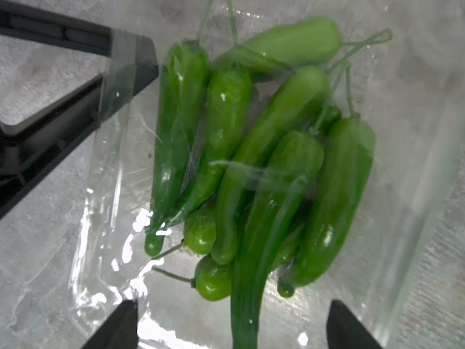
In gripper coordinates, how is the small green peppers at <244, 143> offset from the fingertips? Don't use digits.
Right by one millimetre, up by thirty-one millimetres and forward by fifty-nine millimetres.

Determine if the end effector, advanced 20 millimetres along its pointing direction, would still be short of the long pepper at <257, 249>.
Yes.

